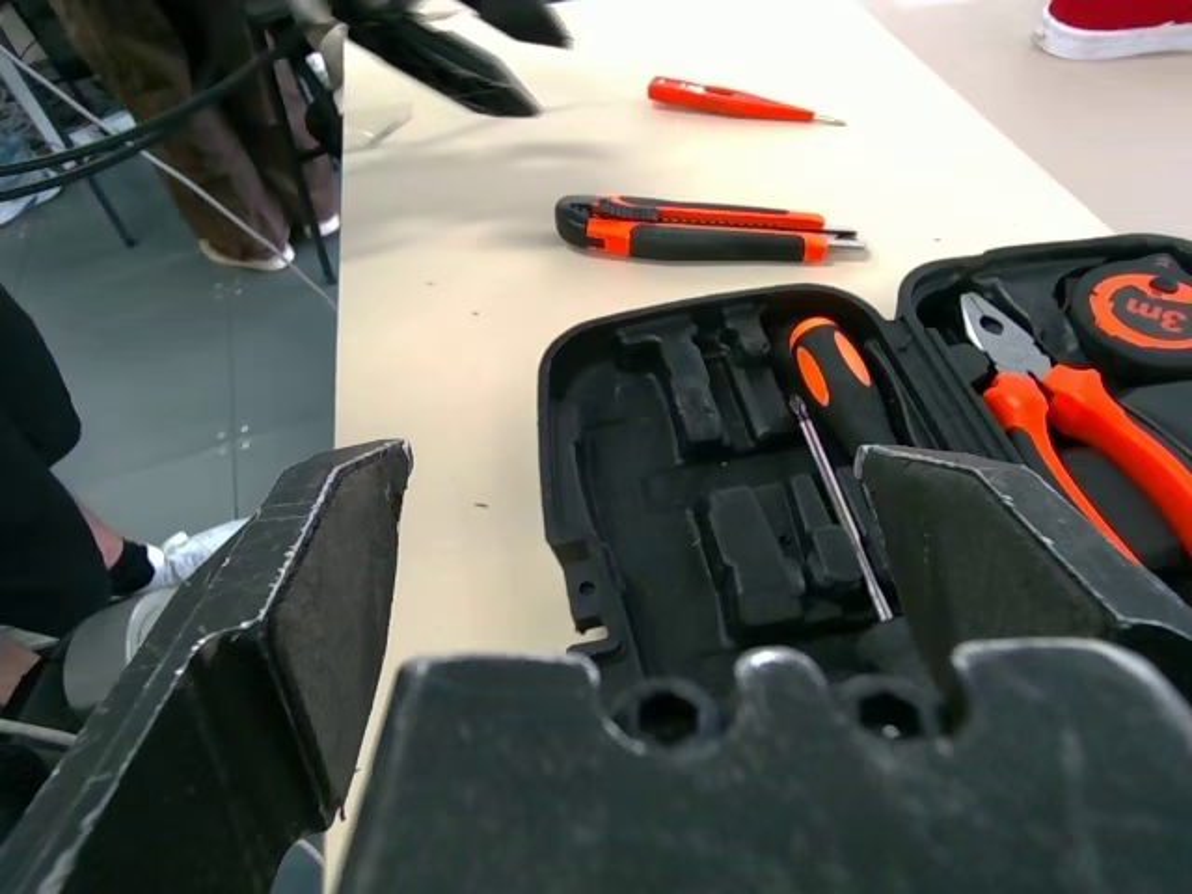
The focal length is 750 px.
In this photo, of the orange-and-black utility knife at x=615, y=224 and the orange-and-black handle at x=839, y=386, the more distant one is the orange-and-black utility knife.
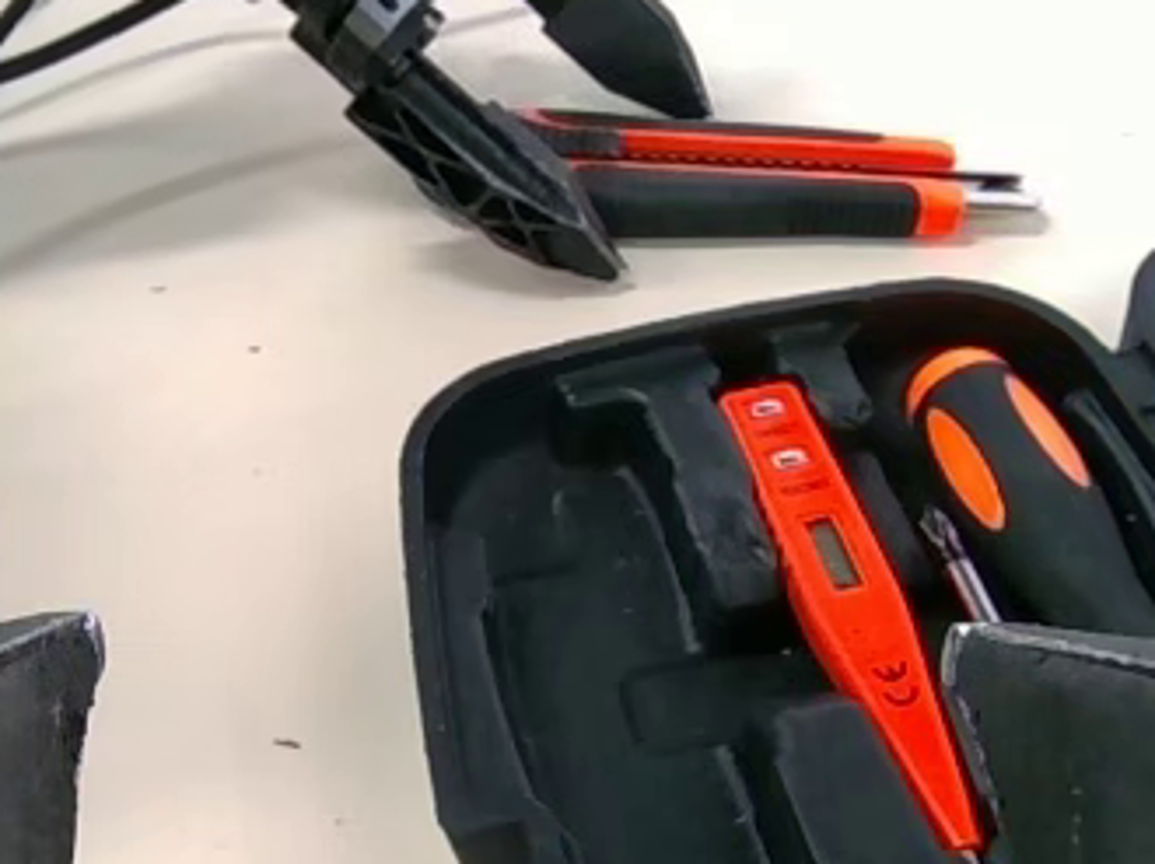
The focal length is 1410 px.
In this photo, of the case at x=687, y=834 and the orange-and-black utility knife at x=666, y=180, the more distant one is the orange-and-black utility knife.
